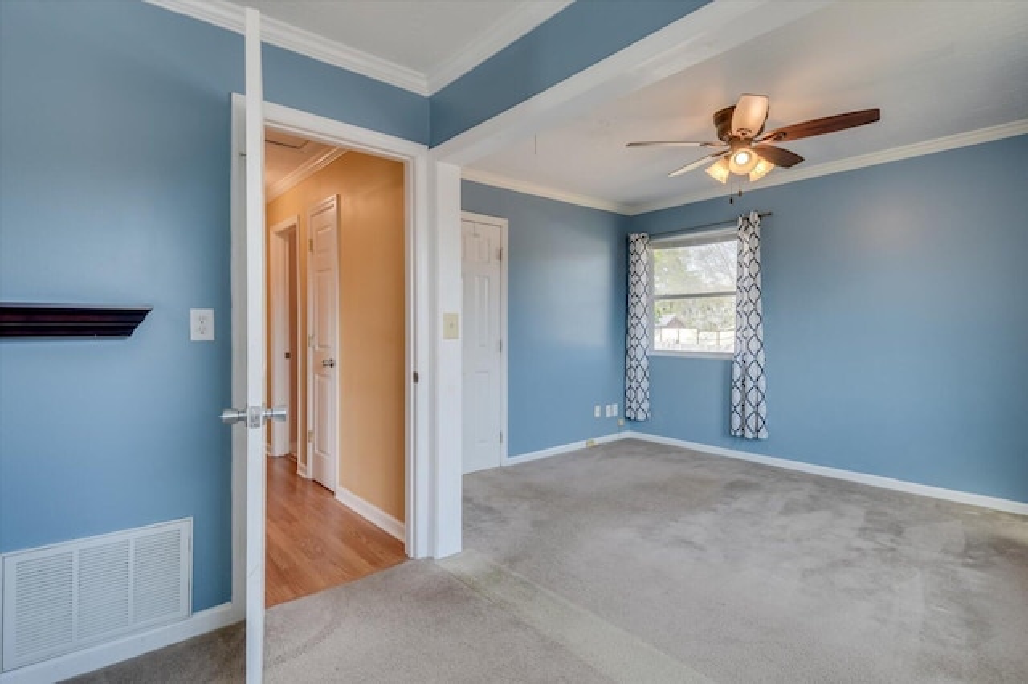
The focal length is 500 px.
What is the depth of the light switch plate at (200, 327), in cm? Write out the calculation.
Edge pixels: (201, 308), (201, 342)
Actual size ≈ 13.3 cm
Size in the image = 342 - 308 = 34 px
Depth = focal length · actual size / size in the image = 500 · 13.3 / 34 = 195.6 cm
